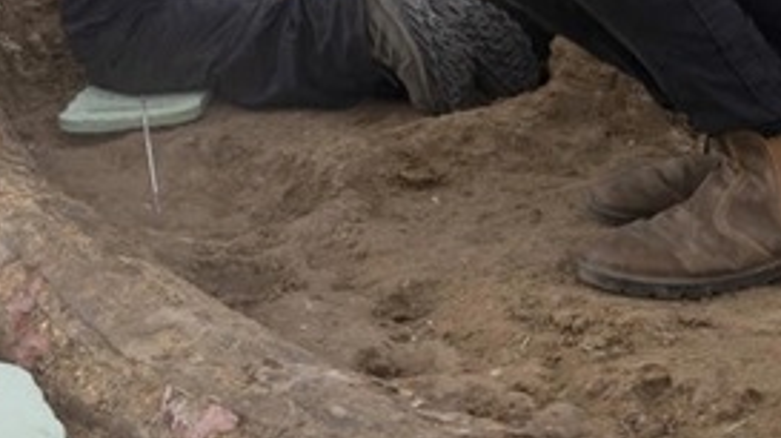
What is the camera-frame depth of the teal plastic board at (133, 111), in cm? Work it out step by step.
Edges: (59, 112), (203, 111)
Physical size across the line of sight ≈ 26.5 cm
Apparent size = √((203 - 59)² + (112 - 111)²) = 144 px
Focal length ≈ 1970 px
Depth = focal length × physical size / apparent size = 1970 × 26.5 / 144 = 362.5 cm
